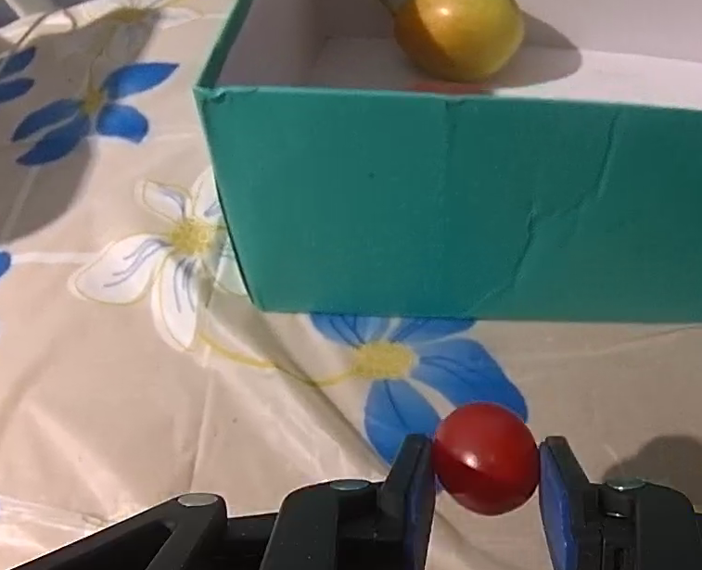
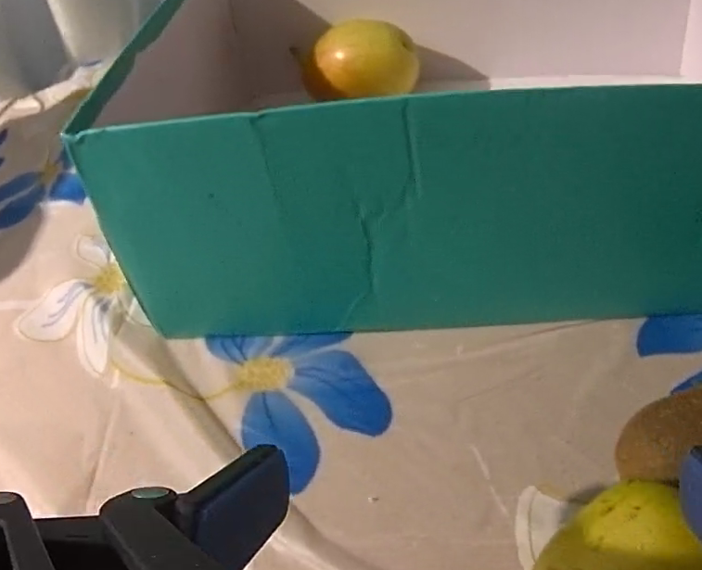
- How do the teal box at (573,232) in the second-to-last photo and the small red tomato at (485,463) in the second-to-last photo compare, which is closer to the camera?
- the small red tomato
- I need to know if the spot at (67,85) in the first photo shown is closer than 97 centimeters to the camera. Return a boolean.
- true
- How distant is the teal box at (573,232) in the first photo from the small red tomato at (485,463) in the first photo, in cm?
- 12.1 centimeters
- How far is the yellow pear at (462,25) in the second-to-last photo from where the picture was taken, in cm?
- 33.0 centimeters
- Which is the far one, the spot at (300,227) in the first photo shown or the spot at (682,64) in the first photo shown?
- the spot at (682,64) in the first photo shown
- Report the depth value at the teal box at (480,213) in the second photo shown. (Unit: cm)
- 23.5 centimeters
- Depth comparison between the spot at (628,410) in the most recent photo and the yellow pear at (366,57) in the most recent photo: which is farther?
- the yellow pear at (366,57) in the most recent photo
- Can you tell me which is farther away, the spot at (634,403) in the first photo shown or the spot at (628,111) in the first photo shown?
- the spot at (634,403) in the first photo shown
